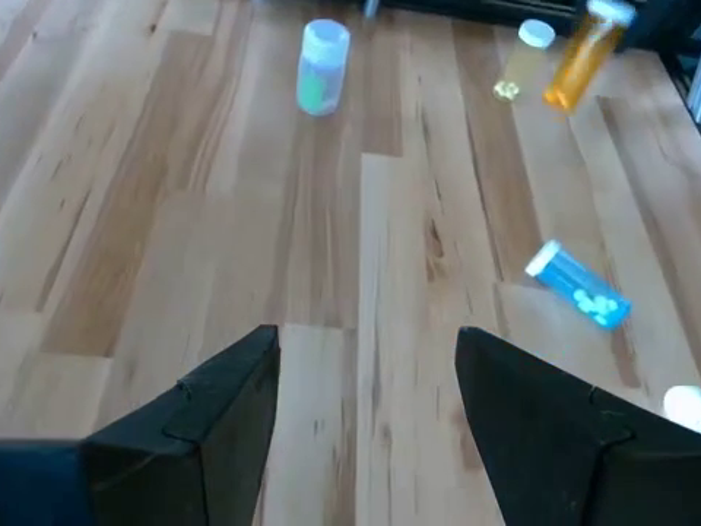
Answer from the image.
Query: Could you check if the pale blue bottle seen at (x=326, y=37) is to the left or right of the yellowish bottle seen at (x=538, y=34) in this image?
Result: Left.
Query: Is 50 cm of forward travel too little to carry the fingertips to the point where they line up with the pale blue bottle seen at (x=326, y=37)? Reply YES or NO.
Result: NO.
